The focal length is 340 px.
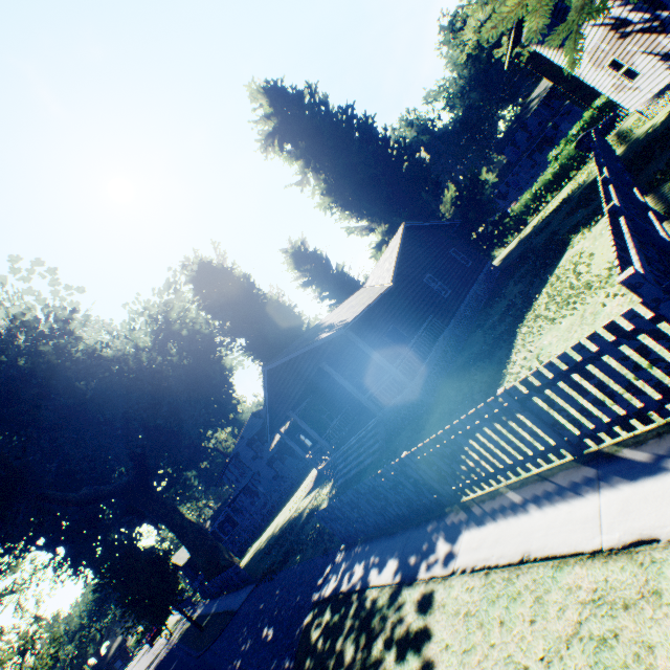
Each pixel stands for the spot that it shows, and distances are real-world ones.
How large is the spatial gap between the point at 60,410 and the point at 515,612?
79.9ft

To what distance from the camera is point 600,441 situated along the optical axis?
4203 mm

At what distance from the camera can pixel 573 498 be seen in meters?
3.93

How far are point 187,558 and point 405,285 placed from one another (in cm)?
5927

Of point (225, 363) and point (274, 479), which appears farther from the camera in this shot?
point (274, 479)

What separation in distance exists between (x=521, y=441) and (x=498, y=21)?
4.84 m

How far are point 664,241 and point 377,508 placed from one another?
7.30 meters

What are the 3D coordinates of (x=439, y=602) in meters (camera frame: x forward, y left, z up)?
(4.57, -1.42, -3.65)

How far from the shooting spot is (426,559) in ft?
18.3

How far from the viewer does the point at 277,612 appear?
33.8ft

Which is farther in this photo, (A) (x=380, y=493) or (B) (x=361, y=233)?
(B) (x=361, y=233)

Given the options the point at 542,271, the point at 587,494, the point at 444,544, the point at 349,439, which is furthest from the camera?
the point at 349,439

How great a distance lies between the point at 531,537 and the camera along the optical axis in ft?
13.3

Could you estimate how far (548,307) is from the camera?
9.77 meters

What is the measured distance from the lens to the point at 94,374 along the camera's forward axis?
24.6 meters

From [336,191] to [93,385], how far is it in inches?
859

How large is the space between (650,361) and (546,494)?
80.5 inches

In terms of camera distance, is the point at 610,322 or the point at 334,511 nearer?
the point at 610,322

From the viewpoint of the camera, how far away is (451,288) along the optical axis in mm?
19031

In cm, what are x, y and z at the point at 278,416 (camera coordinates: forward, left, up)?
(1939, 324, -470)

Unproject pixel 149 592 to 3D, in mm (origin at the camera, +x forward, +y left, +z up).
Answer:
(18562, 10296, -14241)

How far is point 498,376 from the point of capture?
9125 mm

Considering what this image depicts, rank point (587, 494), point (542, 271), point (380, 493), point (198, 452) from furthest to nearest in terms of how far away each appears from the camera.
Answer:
point (198, 452)
point (542, 271)
point (380, 493)
point (587, 494)
